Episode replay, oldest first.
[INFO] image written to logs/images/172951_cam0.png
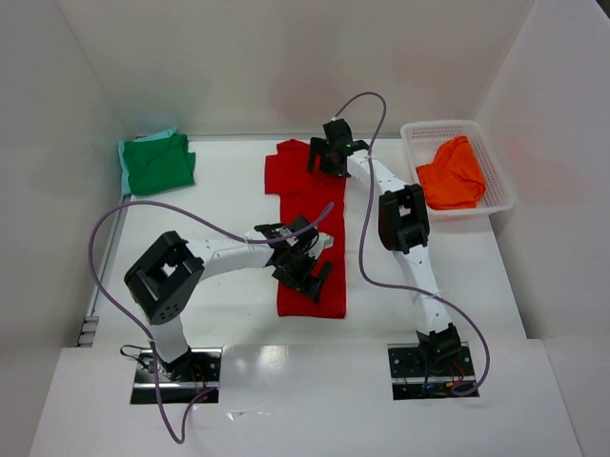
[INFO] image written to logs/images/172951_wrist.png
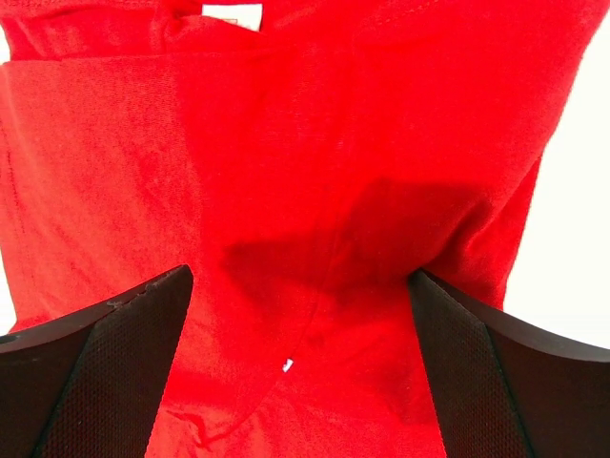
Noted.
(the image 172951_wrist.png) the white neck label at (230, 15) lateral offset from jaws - Left 25 mm.
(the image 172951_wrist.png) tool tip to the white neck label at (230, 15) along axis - 67 mm.
